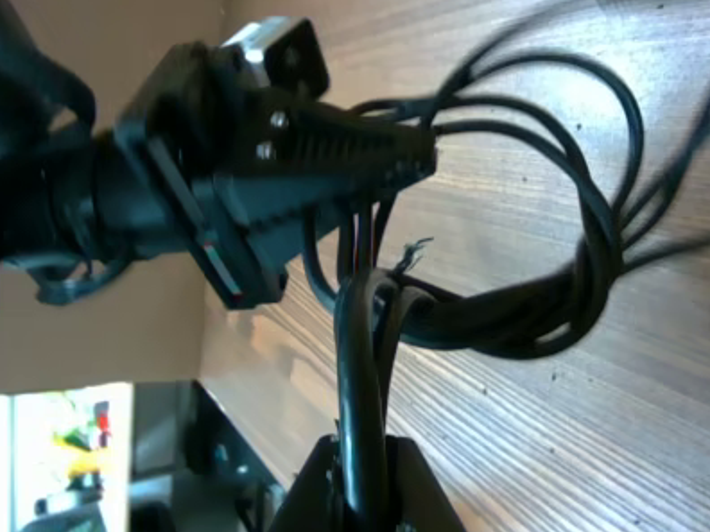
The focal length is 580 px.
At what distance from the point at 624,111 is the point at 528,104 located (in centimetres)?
7.1

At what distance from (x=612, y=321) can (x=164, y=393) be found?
231.2 centimetres

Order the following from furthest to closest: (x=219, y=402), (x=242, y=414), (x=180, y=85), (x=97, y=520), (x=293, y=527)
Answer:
1. (x=97, y=520)
2. (x=219, y=402)
3. (x=242, y=414)
4. (x=180, y=85)
5. (x=293, y=527)

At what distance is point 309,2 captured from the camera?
2.141ft

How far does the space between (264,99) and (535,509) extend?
1.081 feet

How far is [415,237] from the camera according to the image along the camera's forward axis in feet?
1.649

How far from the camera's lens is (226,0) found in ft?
2.850

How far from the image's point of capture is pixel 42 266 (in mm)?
261

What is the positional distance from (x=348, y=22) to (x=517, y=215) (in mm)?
302

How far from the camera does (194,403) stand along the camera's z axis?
2.476 metres

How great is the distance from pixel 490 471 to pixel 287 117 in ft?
1.056

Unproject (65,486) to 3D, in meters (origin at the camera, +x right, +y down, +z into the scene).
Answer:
(-1.097, 0.836, 2.244)

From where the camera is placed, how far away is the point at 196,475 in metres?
2.486

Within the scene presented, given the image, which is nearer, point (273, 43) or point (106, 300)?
point (273, 43)

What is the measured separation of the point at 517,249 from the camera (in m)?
0.407

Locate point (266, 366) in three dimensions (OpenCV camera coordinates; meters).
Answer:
(-0.117, 0.133, 0.780)

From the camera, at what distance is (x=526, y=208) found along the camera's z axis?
15.72 inches

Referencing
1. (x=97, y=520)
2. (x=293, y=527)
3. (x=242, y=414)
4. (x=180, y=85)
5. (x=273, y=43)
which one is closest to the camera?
(x=293, y=527)

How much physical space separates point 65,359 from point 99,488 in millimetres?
1626

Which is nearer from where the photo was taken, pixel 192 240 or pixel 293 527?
pixel 293 527

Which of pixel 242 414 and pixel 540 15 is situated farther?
pixel 242 414

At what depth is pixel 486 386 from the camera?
0.436 metres

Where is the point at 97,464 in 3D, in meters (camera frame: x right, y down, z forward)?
(-0.973, 0.754, 2.239)
